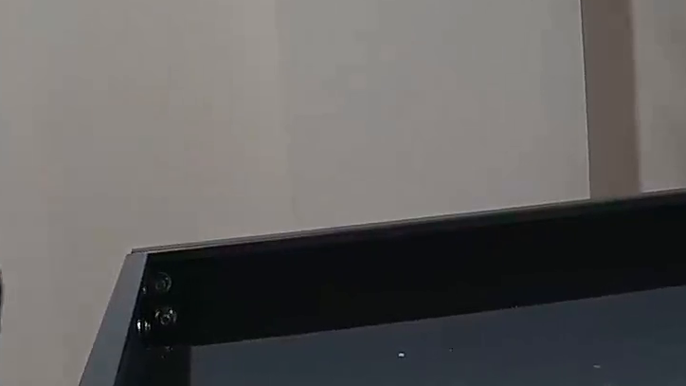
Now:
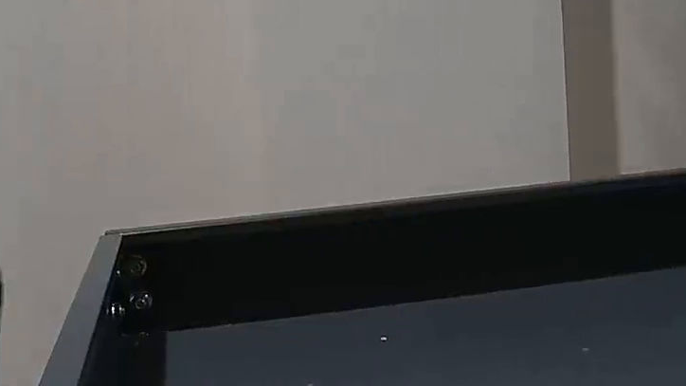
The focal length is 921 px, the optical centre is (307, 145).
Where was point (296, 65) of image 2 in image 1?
[317, 76]
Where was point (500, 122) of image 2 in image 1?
[522, 137]
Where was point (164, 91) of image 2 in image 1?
[187, 102]
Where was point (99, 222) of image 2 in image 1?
[126, 240]
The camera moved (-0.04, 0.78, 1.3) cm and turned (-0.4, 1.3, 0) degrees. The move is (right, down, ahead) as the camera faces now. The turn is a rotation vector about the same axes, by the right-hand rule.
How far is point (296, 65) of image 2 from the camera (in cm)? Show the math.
Same point in image 1: (317, 76)
Lens distortion: small
With the camera's turn undone = (317, 76) rotated by (0.4, -1.3, 0) degrees = (296, 70)
Shift in y = 70 - 65 = 5 px, too small to triangulate
Depth ≈ 150.4 cm
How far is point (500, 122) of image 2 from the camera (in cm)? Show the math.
Same point in image 1: (522, 137)
Lens distortion: small
With the camera's turn undone = (522, 137) rotated by (0.4, -1.3, 0) degrees = (500, 131)
Shift in y = 131 - 122 = 9 px, too small to triangulate
Depth ≈ 152.6 cm
